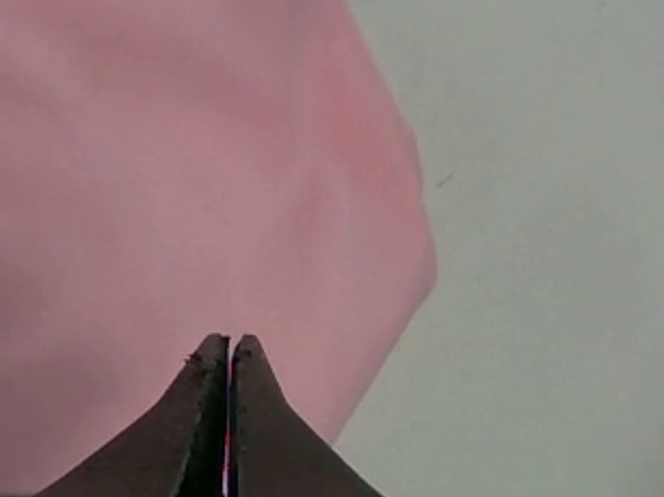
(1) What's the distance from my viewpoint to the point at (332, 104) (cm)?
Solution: about 27.1 cm
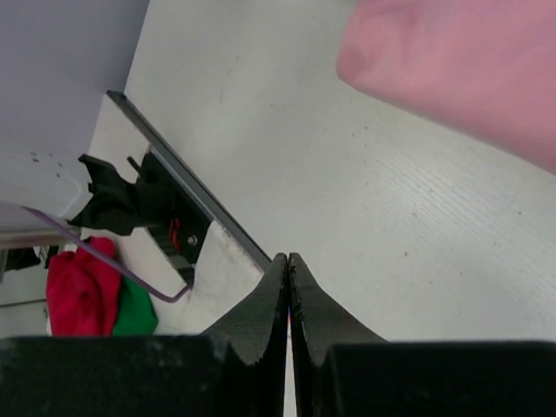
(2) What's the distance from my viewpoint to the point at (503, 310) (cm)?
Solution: about 31.9 cm
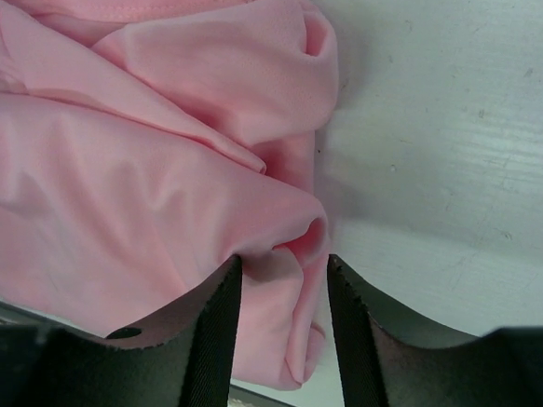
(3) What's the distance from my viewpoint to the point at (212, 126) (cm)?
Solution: about 16.2 cm
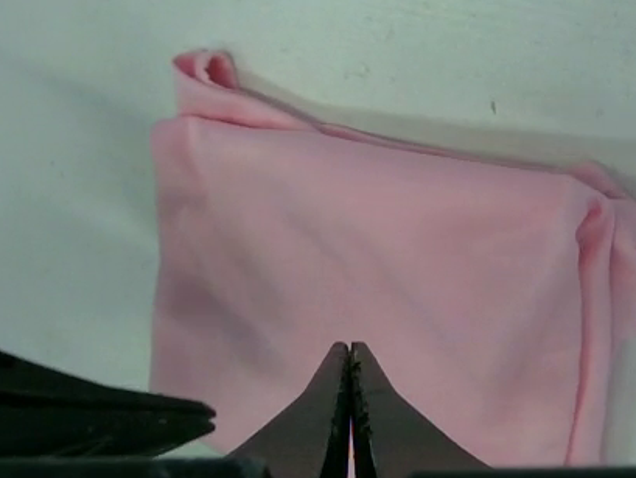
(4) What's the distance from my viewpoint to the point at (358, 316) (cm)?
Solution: about 27.5 cm
